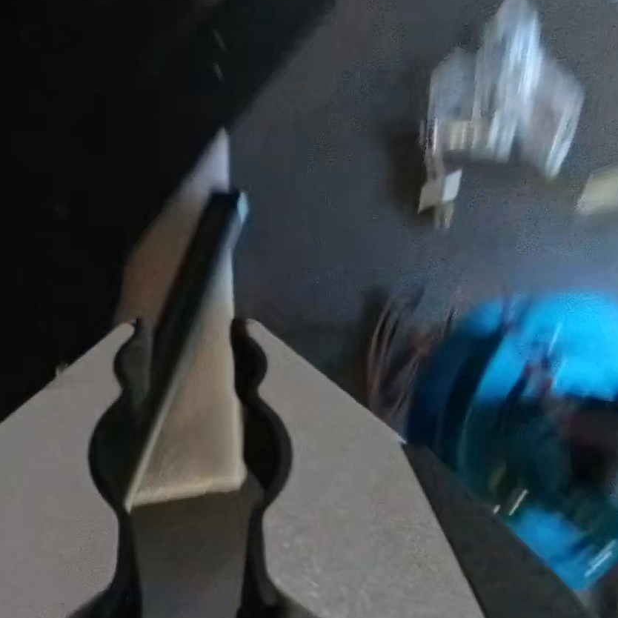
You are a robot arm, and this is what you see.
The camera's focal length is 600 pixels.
Which one is farther, camera-wise: the spot at pixel <15, 445> or the black bar at <201, 277>? Answer: It would be the black bar at <201, 277>.
Which one is farther, camera-wise: the spot at pixel <599, 468> or the spot at pixel <404, 48>? Answer: It would be the spot at pixel <404, 48>.
Which one is farther, camera-wise: the spot at pixel <272, 353> or the spot at pixel <463, 226>? Answer: It would be the spot at pixel <463, 226>.
Give me the direct distance from the spot at pixel <272, 353> to the black bar at <201, 277>. Answer: Approximately 11.2 cm.
Camera distance of the spot at pixel <335, 415>? Answer: Roughly 10.3 cm from the viewpoint.
Could you tell me how far apart the spot at pixel <335, 415> and the spot at pixel <15, 445> really are? Answer: About 5.3 cm, straight-line.
